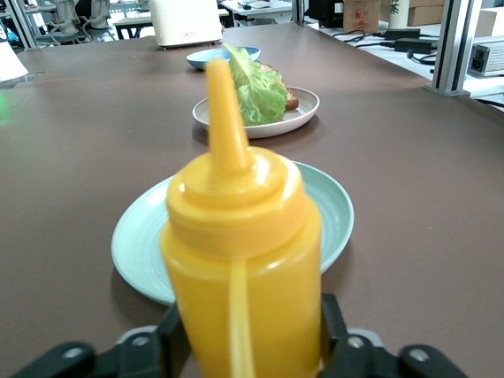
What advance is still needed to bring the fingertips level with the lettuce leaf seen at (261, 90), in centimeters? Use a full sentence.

Projected onto the approach axis, the distance from the fingertips to the lettuce leaf seen at (261, 90) comes to 38.7cm.

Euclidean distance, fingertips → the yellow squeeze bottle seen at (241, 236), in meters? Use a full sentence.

The Euclidean distance from the gripper fingertips to the yellow squeeze bottle seen at (241, 236) is 0.097m.

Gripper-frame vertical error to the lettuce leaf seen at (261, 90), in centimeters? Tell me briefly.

Move 16.2cm up.

